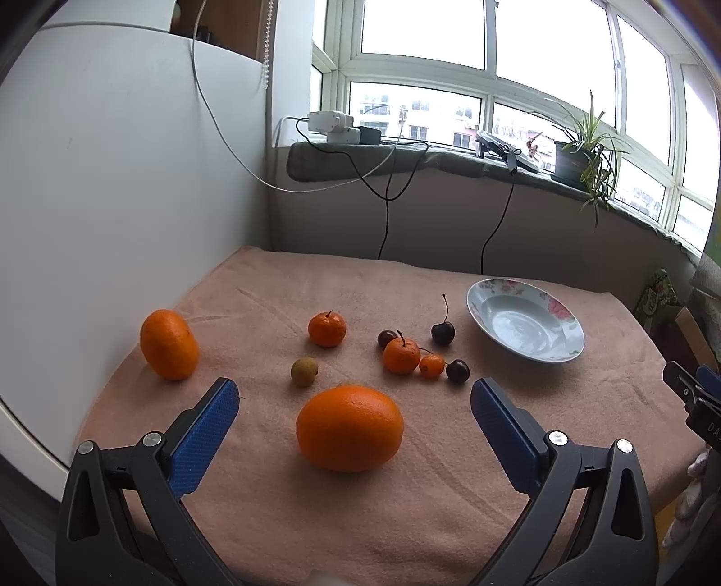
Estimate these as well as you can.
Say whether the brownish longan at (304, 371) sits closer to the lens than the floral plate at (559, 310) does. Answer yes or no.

Yes

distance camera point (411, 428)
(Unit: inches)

That's 8.5 in.

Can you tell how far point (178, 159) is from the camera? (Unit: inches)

The depth is 10.9 in.

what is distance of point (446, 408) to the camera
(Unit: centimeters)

23.1 cm, roughly.

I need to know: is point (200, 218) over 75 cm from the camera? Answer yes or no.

No

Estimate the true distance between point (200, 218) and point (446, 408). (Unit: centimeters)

It's about 41.0 cm.

